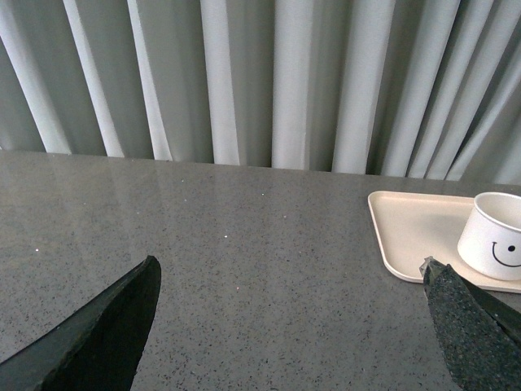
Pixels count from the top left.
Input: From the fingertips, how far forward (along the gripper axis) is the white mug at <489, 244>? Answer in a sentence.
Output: The approach depth from the fingertips to the white mug at <489, 244> is about 242mm.
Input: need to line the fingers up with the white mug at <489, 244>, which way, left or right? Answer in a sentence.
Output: Relative to my fingers, the white mug at <489, 244> is on my right.
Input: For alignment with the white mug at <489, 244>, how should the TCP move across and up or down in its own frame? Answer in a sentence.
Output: Aligning the claw with the white mug at <489, 244> in gripper coordinates takes 279mm right and 180mm down.
